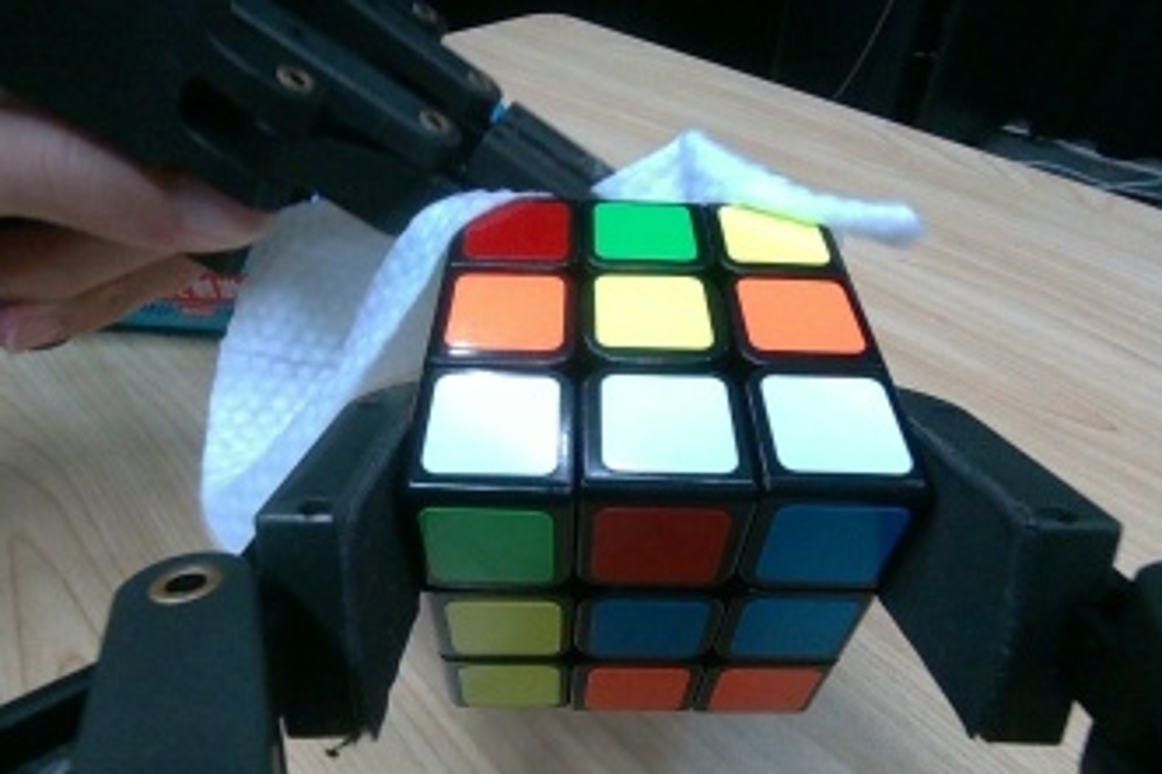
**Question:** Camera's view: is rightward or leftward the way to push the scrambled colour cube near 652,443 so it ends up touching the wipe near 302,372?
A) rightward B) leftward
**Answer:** B) leftward

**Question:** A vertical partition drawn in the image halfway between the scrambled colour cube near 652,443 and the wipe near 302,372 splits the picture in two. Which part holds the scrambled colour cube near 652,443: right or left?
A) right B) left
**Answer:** A) right

